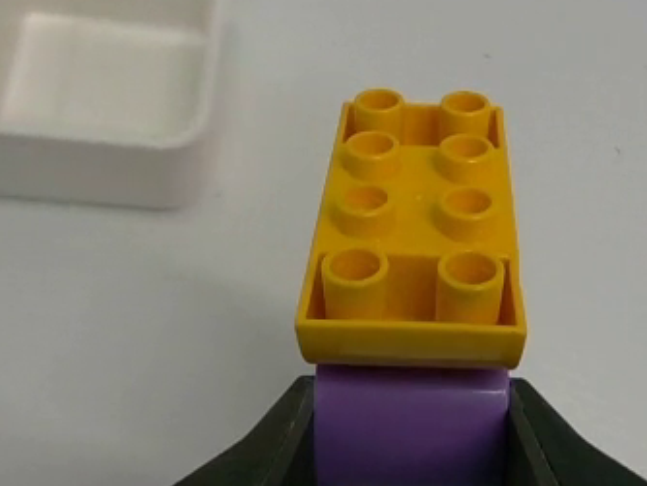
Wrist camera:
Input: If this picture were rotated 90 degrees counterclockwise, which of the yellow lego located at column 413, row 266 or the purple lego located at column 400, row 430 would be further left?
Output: the yellow lego
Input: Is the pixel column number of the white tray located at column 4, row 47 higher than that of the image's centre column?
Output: no
